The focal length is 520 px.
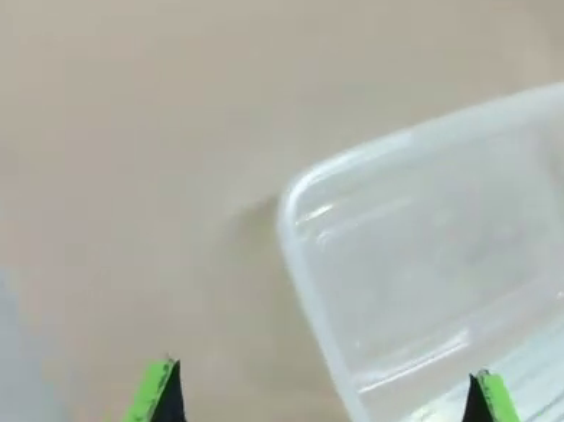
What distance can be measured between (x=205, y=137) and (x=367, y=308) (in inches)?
7.46

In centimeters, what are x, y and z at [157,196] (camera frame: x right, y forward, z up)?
(-9.5, 39.6, 1.2)

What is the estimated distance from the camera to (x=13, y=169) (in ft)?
1.23

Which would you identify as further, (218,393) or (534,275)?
(534,275)

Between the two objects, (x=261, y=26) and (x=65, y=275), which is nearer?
(x=65, y=275)

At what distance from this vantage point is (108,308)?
37.8 centimetres

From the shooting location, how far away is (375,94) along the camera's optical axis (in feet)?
1.45

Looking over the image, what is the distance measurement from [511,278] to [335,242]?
0.574 feet

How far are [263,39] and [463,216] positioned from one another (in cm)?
23.2

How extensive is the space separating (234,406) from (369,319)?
131mm

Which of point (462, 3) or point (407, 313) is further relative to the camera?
point (462, 3)

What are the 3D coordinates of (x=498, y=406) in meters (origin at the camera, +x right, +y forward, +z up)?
(0.053, 0.114, -0.047)

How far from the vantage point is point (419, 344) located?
16.67 inches

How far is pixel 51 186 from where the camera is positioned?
38.0cm

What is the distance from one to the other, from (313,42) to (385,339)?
26.0 cm

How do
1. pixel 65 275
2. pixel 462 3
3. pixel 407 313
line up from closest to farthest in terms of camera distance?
pixel 65 275 < pixel 407 313 < pixel 462 3

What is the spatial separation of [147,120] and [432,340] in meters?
0.30

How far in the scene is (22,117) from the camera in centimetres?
38.1

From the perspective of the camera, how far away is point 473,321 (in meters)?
0.44

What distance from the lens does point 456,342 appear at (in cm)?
43.1

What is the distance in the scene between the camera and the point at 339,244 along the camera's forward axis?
420mm

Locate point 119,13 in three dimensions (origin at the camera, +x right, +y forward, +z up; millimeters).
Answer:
(-137, 407, 168)

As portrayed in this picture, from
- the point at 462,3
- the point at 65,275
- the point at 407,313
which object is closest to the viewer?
the point at 65,275
